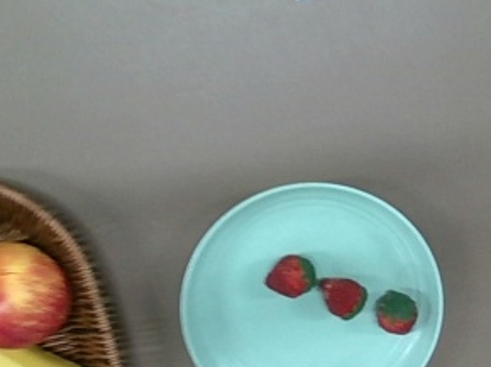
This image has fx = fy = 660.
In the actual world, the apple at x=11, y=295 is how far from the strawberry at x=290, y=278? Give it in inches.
Just about 7.5 inches.
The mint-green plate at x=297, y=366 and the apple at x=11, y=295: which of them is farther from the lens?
The mint-green plate.
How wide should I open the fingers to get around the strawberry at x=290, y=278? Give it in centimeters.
Something like 3.1 centimeters.
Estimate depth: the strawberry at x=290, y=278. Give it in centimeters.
It's 48.1 centimeters away.
